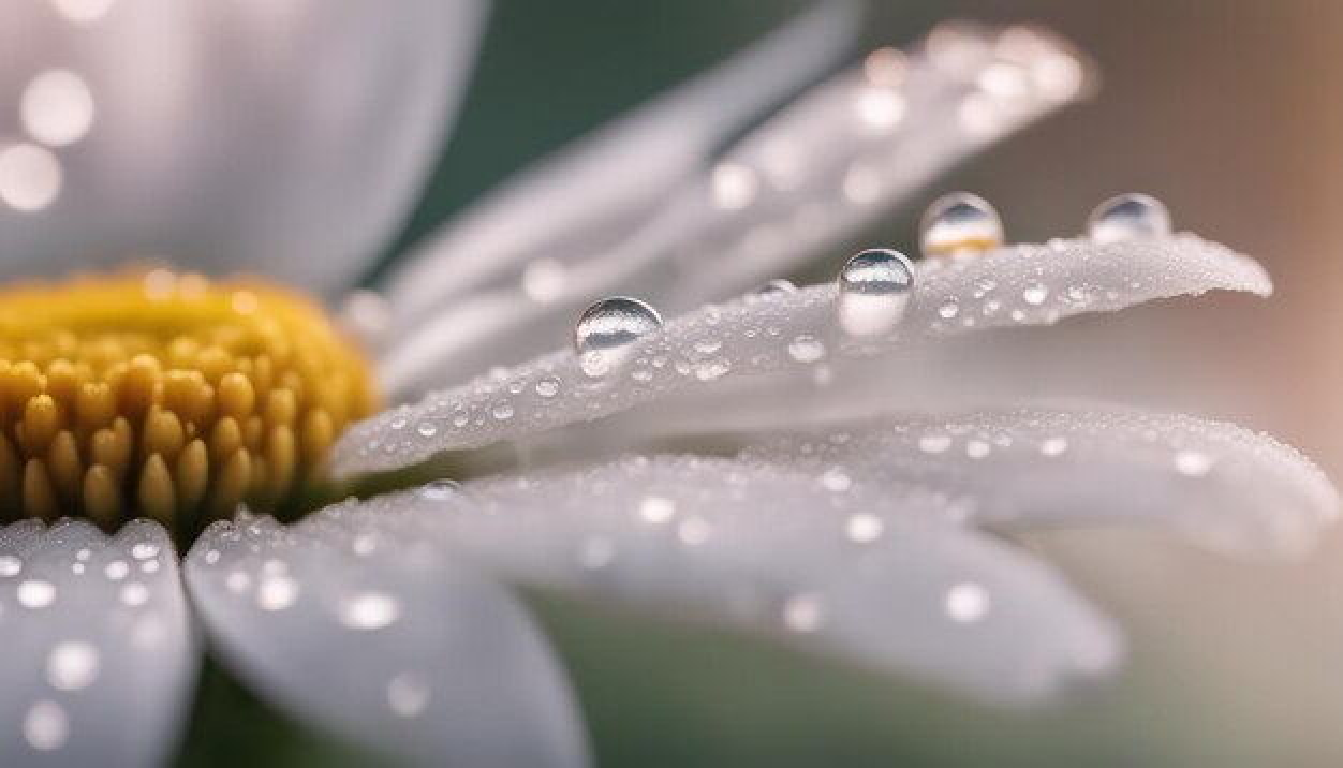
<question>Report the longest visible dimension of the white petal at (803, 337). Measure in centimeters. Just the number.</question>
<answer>2.1</answer>
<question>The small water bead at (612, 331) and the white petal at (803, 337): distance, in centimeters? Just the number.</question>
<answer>0.5</answer>
